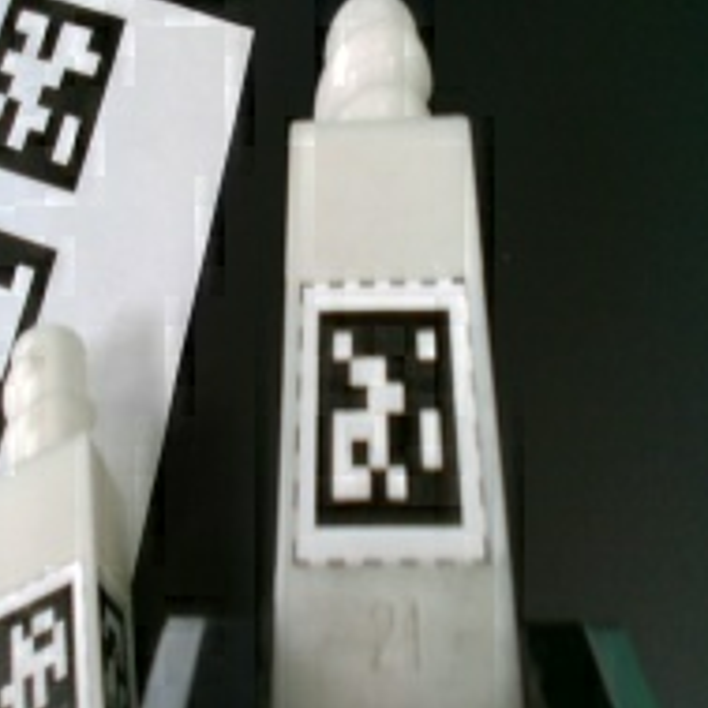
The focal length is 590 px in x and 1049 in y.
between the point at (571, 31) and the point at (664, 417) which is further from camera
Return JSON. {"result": "point at (571, 31)"}
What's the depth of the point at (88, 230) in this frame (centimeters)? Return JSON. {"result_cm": 20.4}
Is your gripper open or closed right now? I can't tell for sure from this view, because it isn't clear which parts in the photo belong to my gripper.
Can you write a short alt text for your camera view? Off-white tapered objects with black-and-white markers beside a printed white sheet on a dark surface.
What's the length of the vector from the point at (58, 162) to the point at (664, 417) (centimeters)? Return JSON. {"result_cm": 21.1}
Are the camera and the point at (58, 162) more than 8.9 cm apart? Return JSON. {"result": true}
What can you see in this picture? Two off-white, tapered objects with rounded, ridged tips and black-and-white square-patterned markers on their sides stand over a dark surface, with a white sheet bearing similar markers at the left.
